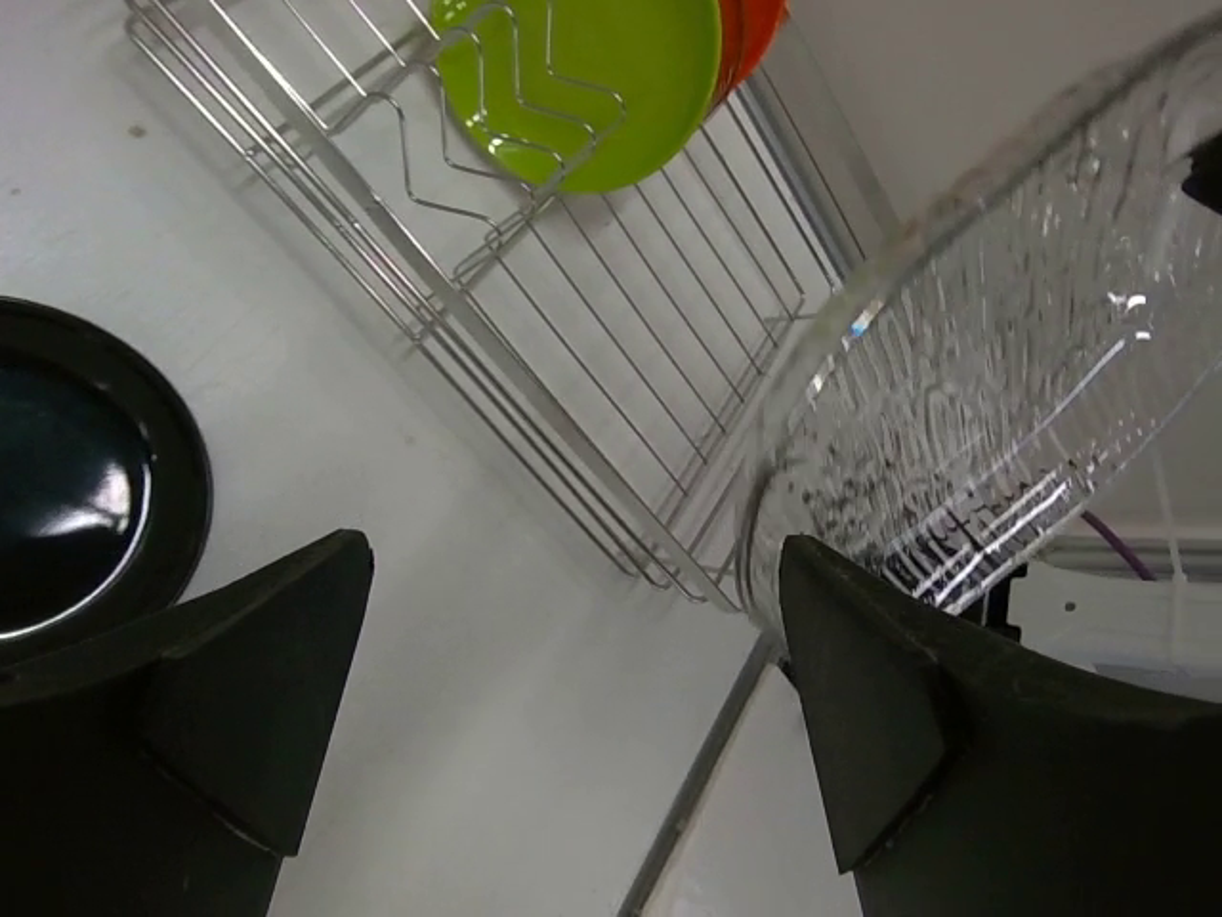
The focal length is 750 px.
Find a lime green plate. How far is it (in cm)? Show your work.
Position in the image: (646, 48)
Opposite edges: (447, 96), (711, 96)
Size in pixels = 711 - 447 = 264 px
Physical size ~ 14.2 cm
Depth = focal length * physical size / size in pixels = 750 * 14.2 / 264 = 40.3 cm
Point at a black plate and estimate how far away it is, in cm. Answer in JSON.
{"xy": [104, 459], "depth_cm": 29.9}
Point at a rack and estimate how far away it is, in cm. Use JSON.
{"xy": [608, 329], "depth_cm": 48.5}
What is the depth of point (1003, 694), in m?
0.07
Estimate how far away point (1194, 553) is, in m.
0.70
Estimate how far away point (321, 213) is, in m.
0.37
